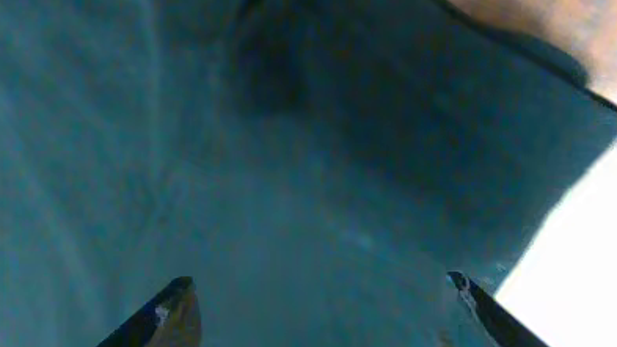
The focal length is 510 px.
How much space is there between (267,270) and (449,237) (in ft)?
0.207

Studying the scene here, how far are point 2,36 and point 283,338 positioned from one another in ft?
0.515

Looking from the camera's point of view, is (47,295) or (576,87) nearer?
(576,87)

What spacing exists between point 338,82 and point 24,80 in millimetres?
131

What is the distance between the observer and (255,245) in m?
0.174

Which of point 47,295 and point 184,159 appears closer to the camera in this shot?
point 184,159

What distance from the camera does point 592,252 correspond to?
131 mm

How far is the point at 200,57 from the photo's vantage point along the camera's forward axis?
0.161 m

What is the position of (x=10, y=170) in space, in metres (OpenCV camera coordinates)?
(-0.126, -0.002, 0.216)

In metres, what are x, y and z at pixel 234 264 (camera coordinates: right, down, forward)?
(-0.025, 0.031, 0.180)

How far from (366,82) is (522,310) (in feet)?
0.250

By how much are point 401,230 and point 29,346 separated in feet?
0.647

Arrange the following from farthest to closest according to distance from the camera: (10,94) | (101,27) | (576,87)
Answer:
(10,94), (101,27), (576,87)

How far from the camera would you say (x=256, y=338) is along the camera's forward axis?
0.186 meters

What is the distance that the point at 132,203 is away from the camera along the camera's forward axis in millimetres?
192

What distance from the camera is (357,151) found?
14.8 cm

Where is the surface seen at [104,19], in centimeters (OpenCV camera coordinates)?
(-7.1, -5.3, 17.3)

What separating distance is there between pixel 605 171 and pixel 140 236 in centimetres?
15.6

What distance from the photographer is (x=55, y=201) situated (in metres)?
0.210

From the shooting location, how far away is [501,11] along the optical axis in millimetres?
122

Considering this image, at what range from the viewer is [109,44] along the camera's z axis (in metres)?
0.175

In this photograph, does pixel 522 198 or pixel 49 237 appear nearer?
pixel 522 198

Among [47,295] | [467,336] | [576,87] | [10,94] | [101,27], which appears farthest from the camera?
[47,295]
